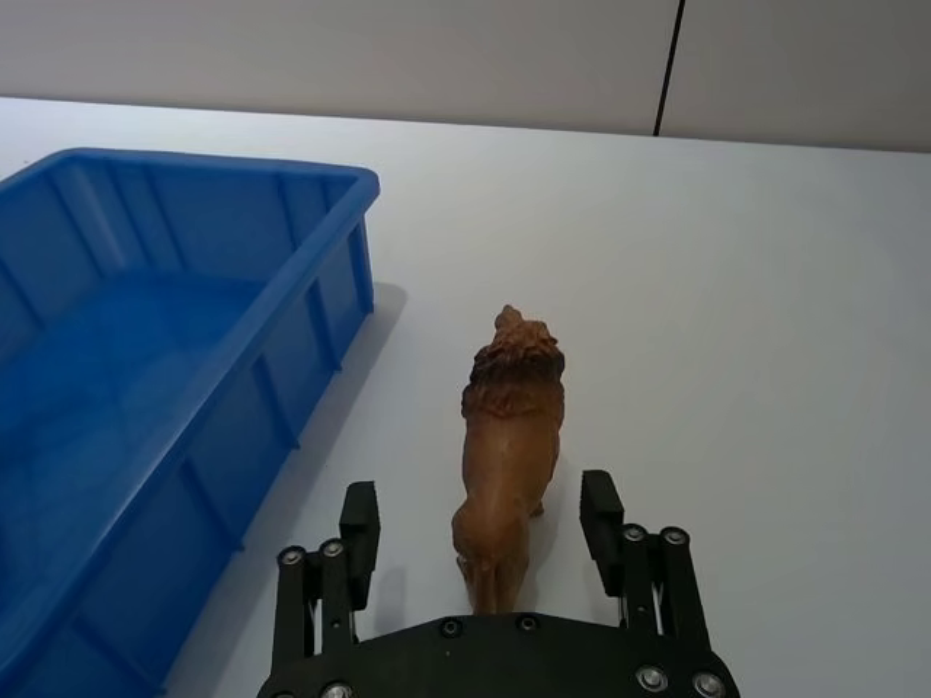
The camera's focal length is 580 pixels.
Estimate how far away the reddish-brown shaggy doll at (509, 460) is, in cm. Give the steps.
Real span ≈ 3.0 cm
Endpoints: (461, 457), (556, 463)
Span in pixels = √((556 - 461)² + (463 - 457)²) = 95 px
Depth = focal length × real span / span in pixels = 580 × 3.0 / 95 = 18.3 cm
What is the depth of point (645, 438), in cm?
24.0
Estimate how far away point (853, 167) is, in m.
0.43
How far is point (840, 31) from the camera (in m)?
0.42
